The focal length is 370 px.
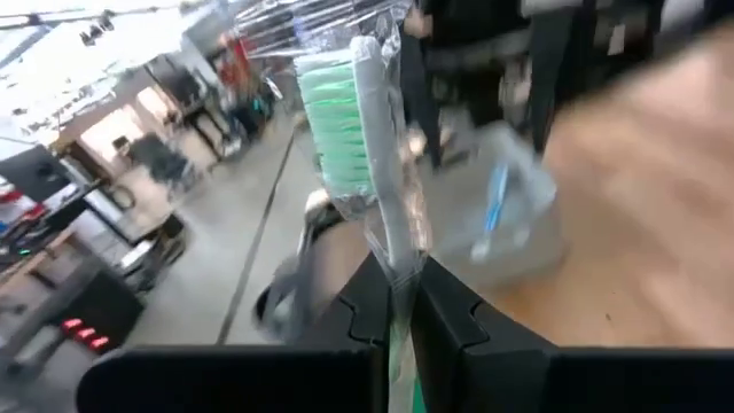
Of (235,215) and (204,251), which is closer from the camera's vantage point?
(204,251)

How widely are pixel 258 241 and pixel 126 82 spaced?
2.903 meters

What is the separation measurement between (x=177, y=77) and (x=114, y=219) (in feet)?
6.331

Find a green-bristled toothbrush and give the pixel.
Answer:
(366,126)

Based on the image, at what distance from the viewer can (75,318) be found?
270.9 cm

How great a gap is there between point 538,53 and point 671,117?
0.402 meters

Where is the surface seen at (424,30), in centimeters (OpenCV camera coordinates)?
(3.3, -10.7, 22.0)

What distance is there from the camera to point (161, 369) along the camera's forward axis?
0.034 metres

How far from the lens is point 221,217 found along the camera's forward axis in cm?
411.6

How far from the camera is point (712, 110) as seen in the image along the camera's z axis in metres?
0.437

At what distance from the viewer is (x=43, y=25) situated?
3824mm

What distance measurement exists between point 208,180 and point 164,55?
1654mm

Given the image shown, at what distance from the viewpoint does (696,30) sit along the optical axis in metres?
0.564

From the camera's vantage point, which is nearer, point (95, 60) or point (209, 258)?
point (209, 258)

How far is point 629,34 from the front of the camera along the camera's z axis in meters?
0.194

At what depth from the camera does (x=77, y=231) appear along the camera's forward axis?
3.437 meters

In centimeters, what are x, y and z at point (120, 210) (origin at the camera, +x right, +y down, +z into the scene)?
(-268.7, 0.7, 397.7)
